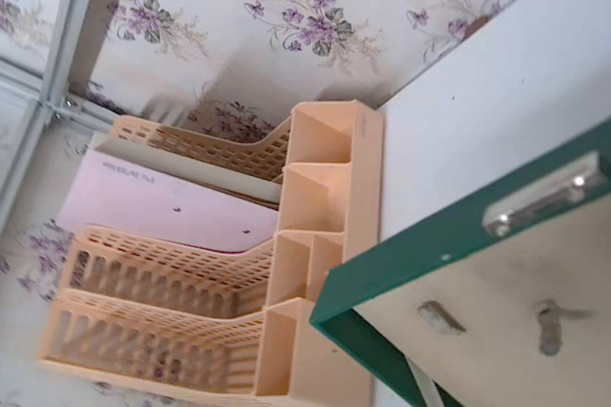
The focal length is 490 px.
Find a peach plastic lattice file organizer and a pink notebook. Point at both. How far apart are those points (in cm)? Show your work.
Peach plastic lattice file organizer: at (185, 323), depth ~ 64.3 cm
Pink notebook: at (123, 197), depth ~ 52.4 cm
Gap across the image ~ 16.3 cm
Depth gap = 64.3 - 52.4 = 11.9 cm
Straight-line distance = sqrt(gap across the image**2 + depth gap**2) = sqrt(16.3**2 + 11.9**2) = 20.2 cm
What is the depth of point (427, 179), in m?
0.47
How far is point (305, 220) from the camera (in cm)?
54.1
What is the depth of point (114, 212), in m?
0.57
